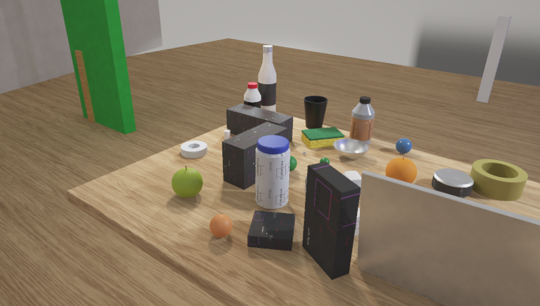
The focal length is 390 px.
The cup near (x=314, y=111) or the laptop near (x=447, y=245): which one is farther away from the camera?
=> The cup.
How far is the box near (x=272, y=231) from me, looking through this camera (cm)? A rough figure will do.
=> 70 cm.
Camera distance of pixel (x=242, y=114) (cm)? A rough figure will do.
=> 112 cm.
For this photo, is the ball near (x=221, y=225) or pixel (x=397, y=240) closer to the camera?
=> Pixel (x=397, y=240).
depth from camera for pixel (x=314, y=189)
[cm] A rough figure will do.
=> 63 cm.
